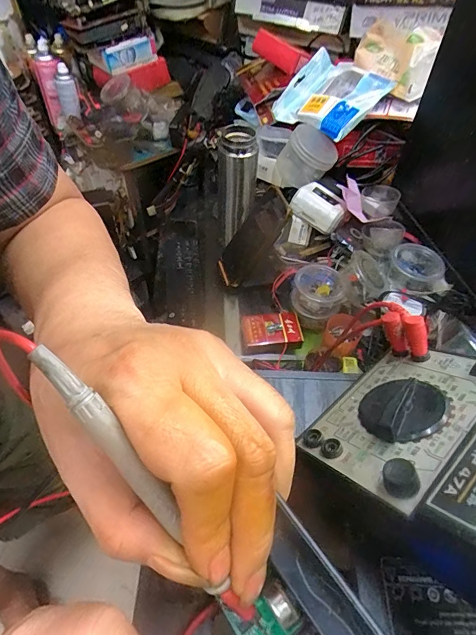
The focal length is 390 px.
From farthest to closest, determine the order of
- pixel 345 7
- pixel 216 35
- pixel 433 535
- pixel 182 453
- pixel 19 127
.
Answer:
pixel 216 35, pixel 345 7, pixel 19 127, pixel 433 535, pixel 182 453

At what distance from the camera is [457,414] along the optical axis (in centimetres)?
19.9

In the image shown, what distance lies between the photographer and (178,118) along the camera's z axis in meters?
1.02

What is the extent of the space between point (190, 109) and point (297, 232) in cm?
57.5

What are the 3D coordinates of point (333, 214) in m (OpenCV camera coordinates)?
(0.151, -0.162, 0.623)

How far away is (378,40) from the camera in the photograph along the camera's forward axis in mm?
676

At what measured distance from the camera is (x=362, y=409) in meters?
0.22

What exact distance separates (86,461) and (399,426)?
0.15 meters

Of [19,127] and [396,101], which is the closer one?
[19,127]

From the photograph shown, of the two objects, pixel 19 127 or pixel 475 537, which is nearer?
pixel 475 537

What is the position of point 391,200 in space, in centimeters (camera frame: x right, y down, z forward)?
(26.1, -19.8, 67.0)

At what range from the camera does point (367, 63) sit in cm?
68.7

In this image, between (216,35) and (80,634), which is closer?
(80,634)

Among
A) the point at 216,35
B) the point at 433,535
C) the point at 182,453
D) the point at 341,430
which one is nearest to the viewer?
the point at 182,453

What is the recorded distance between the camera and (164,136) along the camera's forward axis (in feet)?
3.28

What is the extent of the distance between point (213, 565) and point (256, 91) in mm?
847

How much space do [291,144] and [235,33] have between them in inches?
19.29

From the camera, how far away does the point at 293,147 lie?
673 mm

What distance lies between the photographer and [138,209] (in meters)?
1.02

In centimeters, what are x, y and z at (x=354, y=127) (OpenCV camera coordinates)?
(20.4, -33.1, 68.8)

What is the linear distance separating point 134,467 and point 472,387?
0.18 m

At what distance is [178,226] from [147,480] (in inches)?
36.38

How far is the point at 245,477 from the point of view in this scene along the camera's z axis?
0.437 ft
